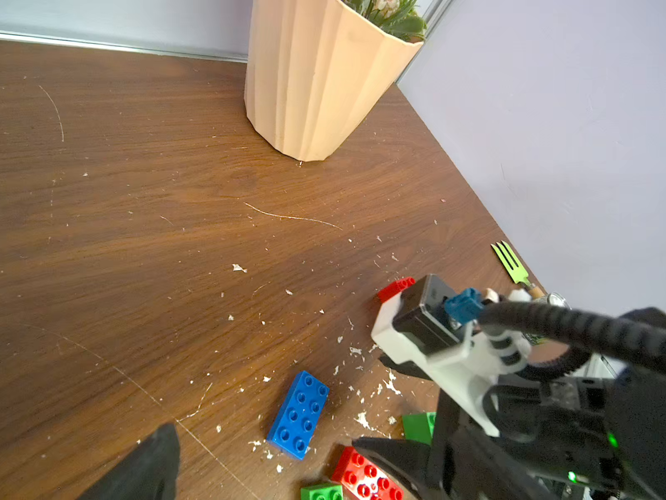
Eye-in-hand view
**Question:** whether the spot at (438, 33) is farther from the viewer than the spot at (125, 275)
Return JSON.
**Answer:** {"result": true}

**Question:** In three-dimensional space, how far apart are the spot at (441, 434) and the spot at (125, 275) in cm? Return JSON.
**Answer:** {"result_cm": 27.6}

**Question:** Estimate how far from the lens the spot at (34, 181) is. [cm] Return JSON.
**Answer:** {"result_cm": 23.5}

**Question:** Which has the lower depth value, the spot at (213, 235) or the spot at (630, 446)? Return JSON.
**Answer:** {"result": "spot at (630, 446)"}

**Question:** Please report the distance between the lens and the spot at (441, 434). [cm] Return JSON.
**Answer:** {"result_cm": 17.7}

